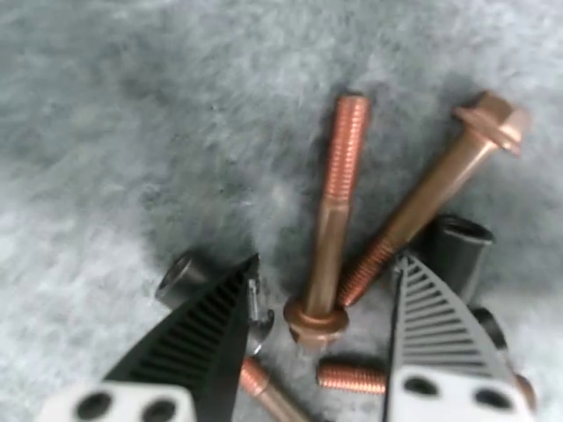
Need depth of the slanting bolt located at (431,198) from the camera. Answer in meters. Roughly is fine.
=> 0.11 m
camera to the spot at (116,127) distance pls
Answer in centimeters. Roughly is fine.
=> 11 cm
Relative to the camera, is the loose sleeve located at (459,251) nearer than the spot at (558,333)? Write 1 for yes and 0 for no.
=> 1
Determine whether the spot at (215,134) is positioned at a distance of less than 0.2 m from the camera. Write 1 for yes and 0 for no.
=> 1
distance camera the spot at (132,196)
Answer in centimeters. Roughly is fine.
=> 12 cm
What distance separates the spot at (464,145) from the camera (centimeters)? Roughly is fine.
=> 11 cm
